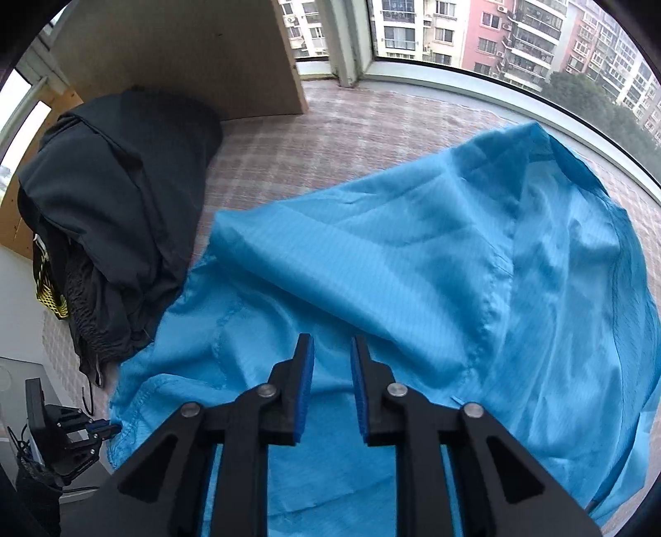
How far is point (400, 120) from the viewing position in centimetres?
25.5

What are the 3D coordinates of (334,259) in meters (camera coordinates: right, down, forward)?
(0.003, -0.013, 0.195)

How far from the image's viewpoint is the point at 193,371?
0.208 m

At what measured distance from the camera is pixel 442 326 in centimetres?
17.8

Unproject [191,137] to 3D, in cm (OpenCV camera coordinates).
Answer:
(-16.8, -16.8, 24.3)

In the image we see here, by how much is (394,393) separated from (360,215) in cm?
16.6

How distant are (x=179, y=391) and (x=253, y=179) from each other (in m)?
0.232

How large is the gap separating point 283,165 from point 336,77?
183 millimetres

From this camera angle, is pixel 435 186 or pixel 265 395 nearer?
pixel 265 395

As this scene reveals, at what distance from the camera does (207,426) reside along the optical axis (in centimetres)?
6.3

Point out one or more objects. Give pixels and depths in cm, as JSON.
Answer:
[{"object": "garment", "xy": [413, 256], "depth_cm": 19.6}]

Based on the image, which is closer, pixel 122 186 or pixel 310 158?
pixel 122 186

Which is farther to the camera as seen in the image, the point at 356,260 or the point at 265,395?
the point at 356,260

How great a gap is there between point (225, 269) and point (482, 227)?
0.751 ft

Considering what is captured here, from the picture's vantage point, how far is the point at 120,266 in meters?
0.191

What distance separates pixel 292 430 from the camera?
63 millimetres

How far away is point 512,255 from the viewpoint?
0.592 feet

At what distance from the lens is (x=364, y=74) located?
0.279 metres
